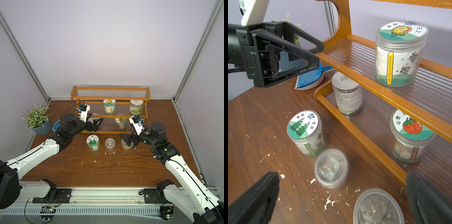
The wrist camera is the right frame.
Along the tool axis, the white-lid jar at [347, 93] sits beyond the tool tip by 28cm.
The white-lid jar at [347, 93] lies to the gripper's right.
